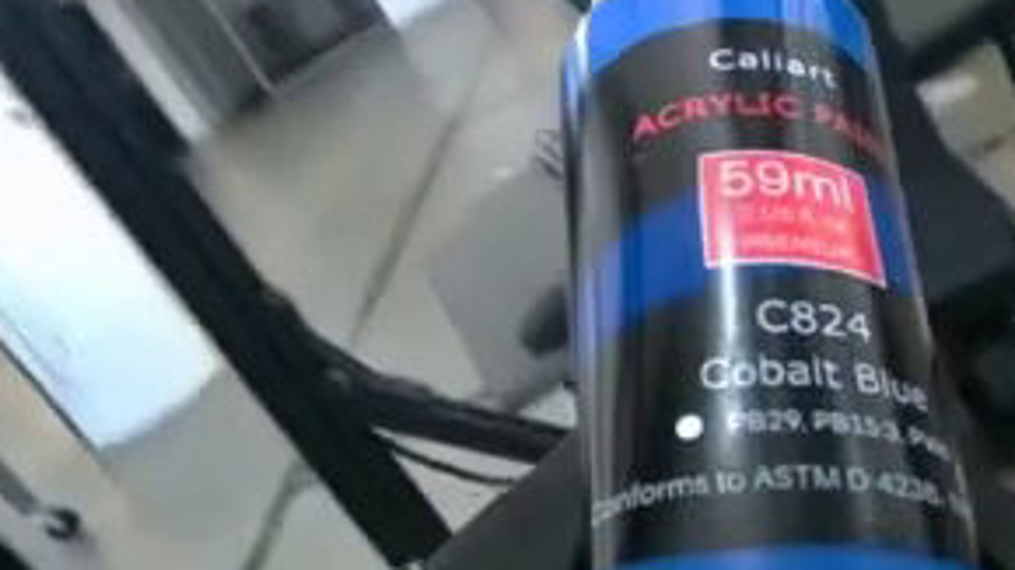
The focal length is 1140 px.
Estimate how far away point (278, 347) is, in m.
0.630
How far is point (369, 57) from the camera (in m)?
5.399
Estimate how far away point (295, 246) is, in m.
5.055
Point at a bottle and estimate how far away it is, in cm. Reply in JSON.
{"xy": [775, 410], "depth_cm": 8.0}
